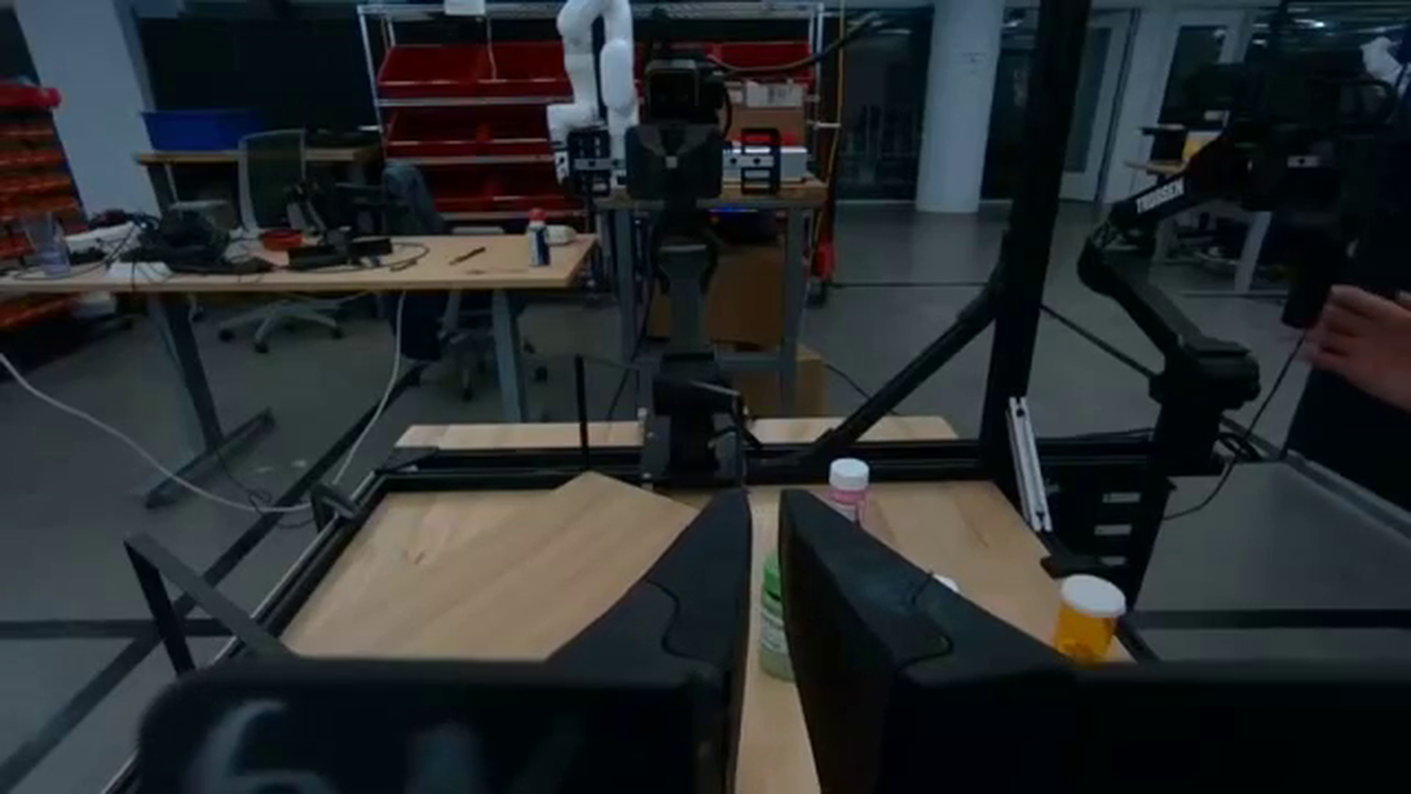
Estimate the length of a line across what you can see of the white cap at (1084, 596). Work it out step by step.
Actual span ≈ 4.7 cm
Endpoints: (1061, 596), (1123, 596)
Span in pixels = 1123 − 1061 = 62 px
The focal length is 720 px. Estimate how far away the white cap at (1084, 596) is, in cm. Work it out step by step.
Depth = focal length × actual span ÷ span in pixels = 720 × 4.7 ÷ 62 = 54.6 cm
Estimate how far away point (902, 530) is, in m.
0.761
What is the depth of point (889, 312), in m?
4.044
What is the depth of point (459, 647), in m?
0.537
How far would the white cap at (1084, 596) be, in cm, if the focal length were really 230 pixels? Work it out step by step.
Depth = focal length × actual span ÷ span in pixels = 230 × 4.7 ÷ 62 = 17.4 cm
